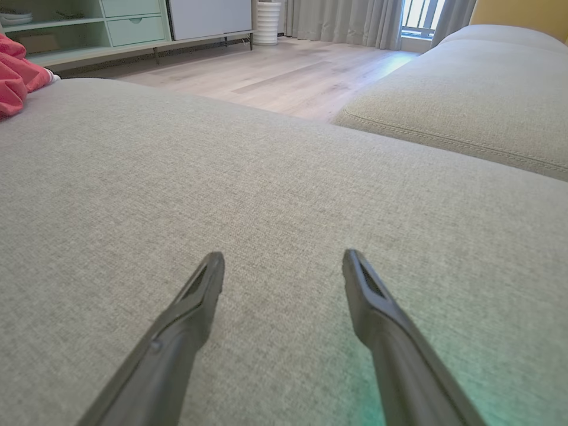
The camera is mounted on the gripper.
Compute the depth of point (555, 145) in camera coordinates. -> Approximately 0.360 meters.
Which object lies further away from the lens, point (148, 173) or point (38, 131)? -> Point (38, 131).
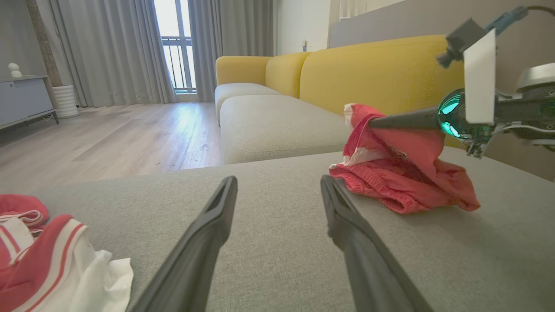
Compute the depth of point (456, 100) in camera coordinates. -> Approximately 0.198 meters.
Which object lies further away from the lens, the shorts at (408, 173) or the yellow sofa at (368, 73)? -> The yellow sofa.
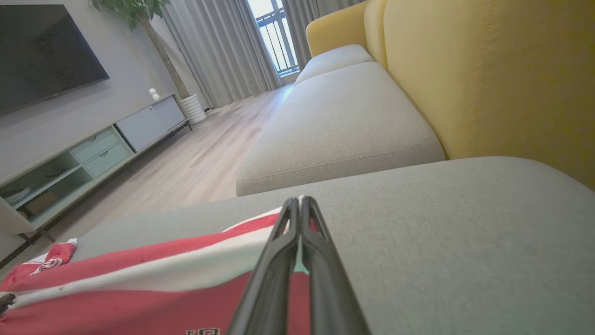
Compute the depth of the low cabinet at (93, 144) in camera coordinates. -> Approximately 1.897 meters.
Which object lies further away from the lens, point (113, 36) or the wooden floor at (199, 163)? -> Point (113, 36).
